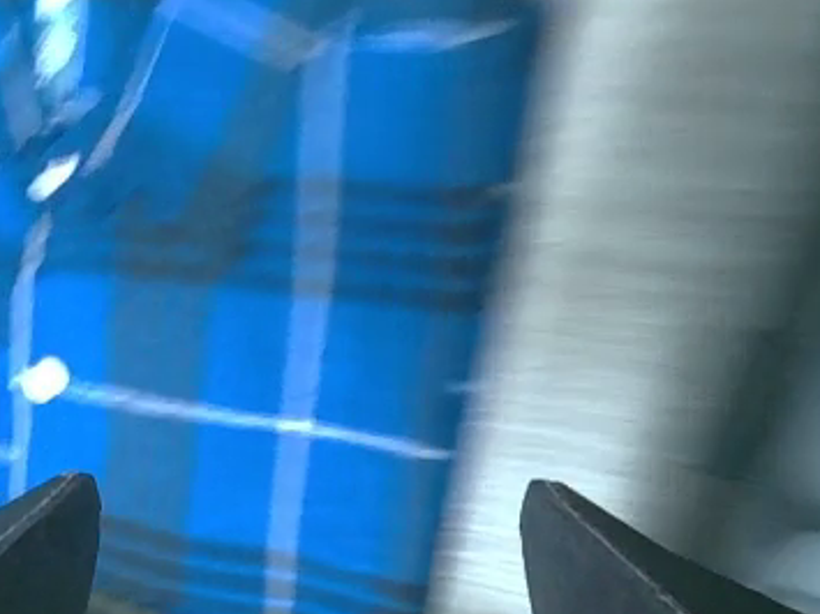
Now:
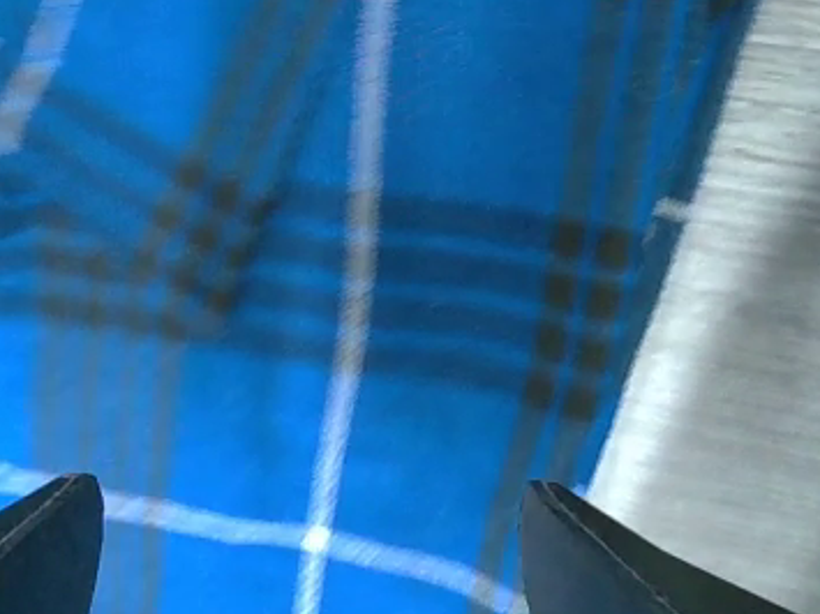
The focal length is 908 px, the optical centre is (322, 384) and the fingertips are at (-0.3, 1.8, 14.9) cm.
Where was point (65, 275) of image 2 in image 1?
[133, 245]
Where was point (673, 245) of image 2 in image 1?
[505, 212]
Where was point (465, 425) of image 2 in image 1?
[392, 333]
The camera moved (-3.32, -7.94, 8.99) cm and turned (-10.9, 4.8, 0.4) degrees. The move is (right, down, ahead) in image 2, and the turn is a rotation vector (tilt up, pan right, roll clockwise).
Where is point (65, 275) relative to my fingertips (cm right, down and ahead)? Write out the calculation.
In image 1: (133, 245)
Lens distortion: small
With the camera's turn undone = (133, 245) rotated by (10.9, -4.8, -0.4) degrees = (39, 57)
Disparity in y = 57 − 275 = -218 px
Pixels from centre = 57 − 384 = -327 px
Depth = (focal length × move down − pixels from centre × move ahead) ÷ disparity = (908 × (-7.94) − (-327) × 8.99) ÷ (-218) = (-7209.52 − (-2939.73)) ÷ (-218) = -4269.79 ÷ (-218) = 19.6 cm
Right of the camera = (x − centre x) × depth ÷ focal length = (65 − 322) × 19.6 ÷ 908 = -5.5 cm
Down from the camera = (y − centre y) × depth ÷ focal length = (275 − 384) × 19.6 ÷ 908 = -2.4 cm
From the fingertips = (right, down, depth) − fingertips = (-5.5, -2.4, 19.6) − (-0.3, 1.8, 14.9) = (-5.2, -4.2, 4.7) cm
If I closed now, would that point be between the fingertips? no
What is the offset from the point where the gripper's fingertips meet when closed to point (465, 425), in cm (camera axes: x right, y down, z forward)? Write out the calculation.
In image 1: (392, 333)
Lens distortion: small
With the camera's turn undone = (392, 333) rotated by (10.9, -4.8, -0.4) degrees = (316, 156)
Disparity in y = 156 − 425 = -269 px
Pixels from centre = 156 − 384 = -228 px
Depth = (focal length × move down − pixels from centre × move ahead) ÷ disparity = (908 × (-7.94) − (-228) × 8.99) ÷ (-269) = (-7209.52 − (-2049.72)) ÷ (-269) = -5159.8 ÷ (-269) = 19.2 cm
Right of the camera = (x − centre x) × depth ÷ focal length = (465 − 322) × 19.2 ÷ 908 = 3.0 cm
Down from the camera = (y − centre y) × depth ÷ focal length = (425 − 384) × 19.2 ÷ 908 = 0.9 cm
From the fingertips = (right, down, depth) − fingertips = (3.0, 0.9, 19.2) − (-0.3, 1.8, 14.9) = (3.3, -0.9, 4.3) cm
If I closed now, would that point be between the fingertips? no
